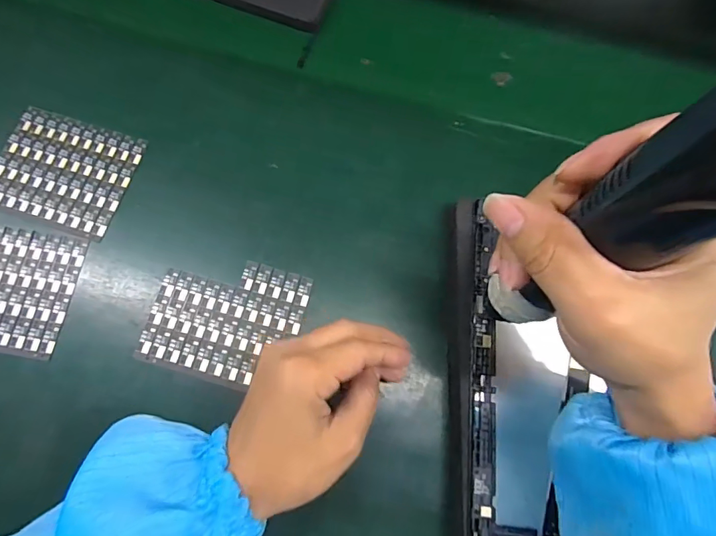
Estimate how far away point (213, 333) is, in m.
0.302
